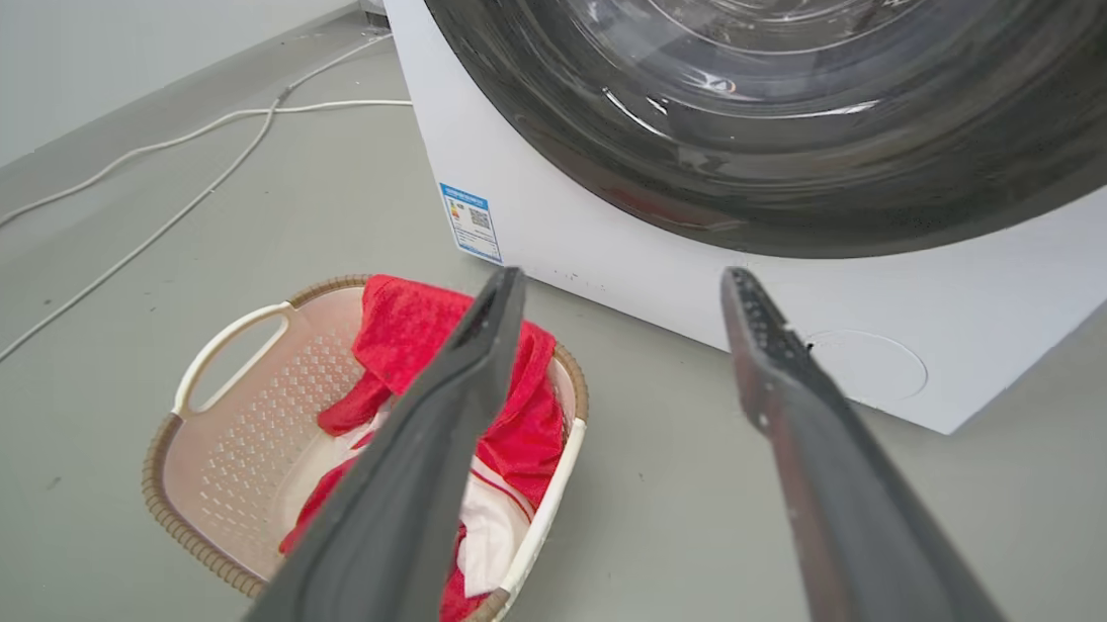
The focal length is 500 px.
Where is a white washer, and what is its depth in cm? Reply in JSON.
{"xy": [929, 317], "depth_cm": 42.4}
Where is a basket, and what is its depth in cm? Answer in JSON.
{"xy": [237, 458], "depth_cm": 43.4}
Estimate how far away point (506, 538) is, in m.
0.392
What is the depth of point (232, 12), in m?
0.989
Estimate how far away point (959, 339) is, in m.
0.427
